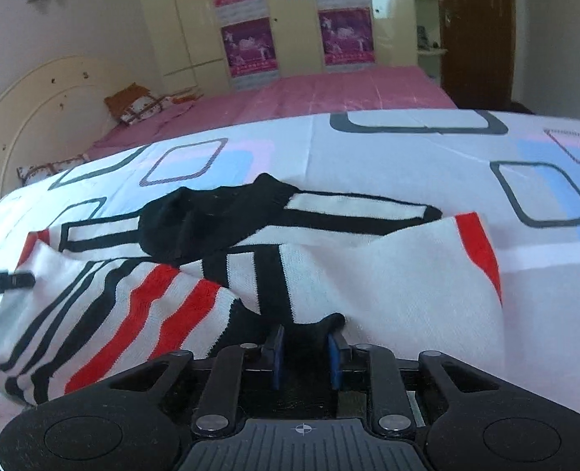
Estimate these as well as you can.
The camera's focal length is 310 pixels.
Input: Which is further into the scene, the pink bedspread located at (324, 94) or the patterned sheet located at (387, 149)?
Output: The pink bedspread.
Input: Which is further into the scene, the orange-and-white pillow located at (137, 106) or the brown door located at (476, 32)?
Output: The brown door.
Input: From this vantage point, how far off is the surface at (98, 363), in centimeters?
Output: About 15.1 centimeters.
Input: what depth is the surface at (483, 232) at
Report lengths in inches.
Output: About 7.3 inches.
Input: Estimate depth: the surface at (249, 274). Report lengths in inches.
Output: About 7.7 inches.
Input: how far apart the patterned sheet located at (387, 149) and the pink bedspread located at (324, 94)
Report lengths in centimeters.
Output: About 111.5 centimeters.
